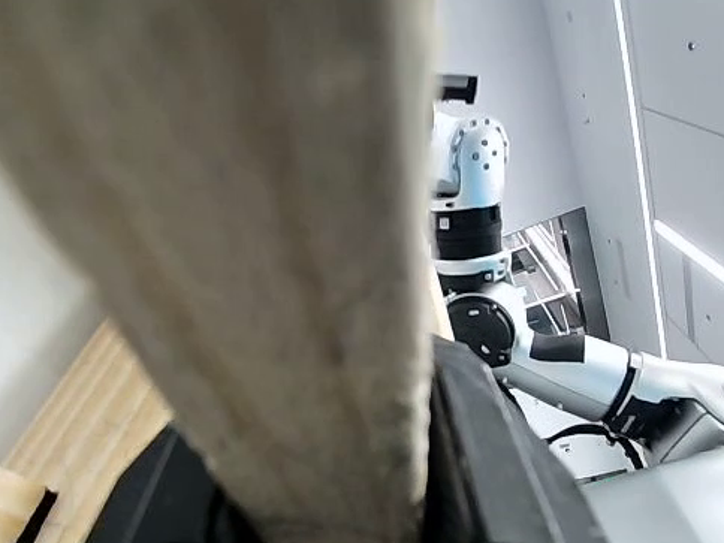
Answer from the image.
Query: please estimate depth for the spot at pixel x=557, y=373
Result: Around 37.0 cm
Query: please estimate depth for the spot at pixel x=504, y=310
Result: Around 36.4 cm
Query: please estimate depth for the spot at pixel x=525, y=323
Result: Around 38.0 cm
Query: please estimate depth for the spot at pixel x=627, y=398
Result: Around 35.8 cm
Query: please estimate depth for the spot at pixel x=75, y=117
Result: Around 3.4 cm
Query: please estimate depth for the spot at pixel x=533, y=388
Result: Around 37.7 cm
